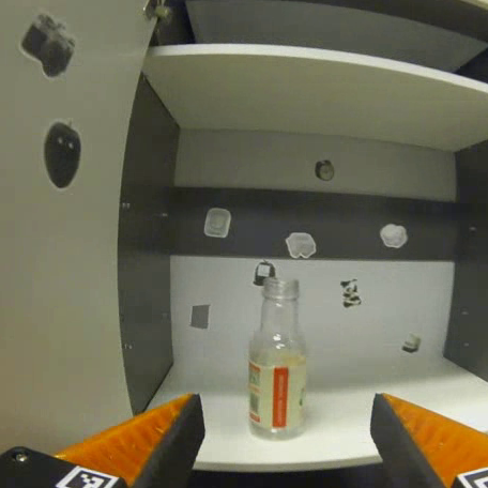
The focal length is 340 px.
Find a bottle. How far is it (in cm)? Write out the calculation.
Position in the image: (276, 340)
Endpoints: (249, 357), (306, 357)
Span in pixels = 306 − 249 = 57 px
True span ≈ 5.6 cm
Distance from the camera = focal length × true span / span in pixels = 340 × 5.6 / 57 = 33.4 cm
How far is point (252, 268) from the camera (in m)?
0.51
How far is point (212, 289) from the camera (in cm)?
50.5
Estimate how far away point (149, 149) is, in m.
0.35
